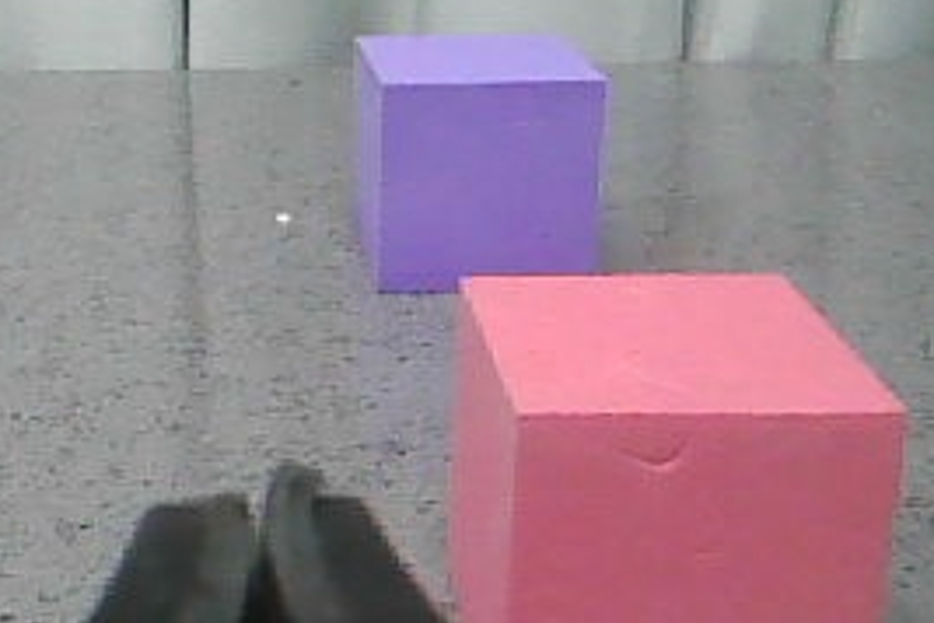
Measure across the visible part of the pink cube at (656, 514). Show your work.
Physical size ≈ 7.8 cm
Opposite edges: (453, 514), (893, 514)
Apparent size = 893 - 453 = 440 px
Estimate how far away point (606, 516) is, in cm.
26.4
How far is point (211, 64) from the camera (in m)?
0.729
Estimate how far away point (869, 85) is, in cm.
68.9
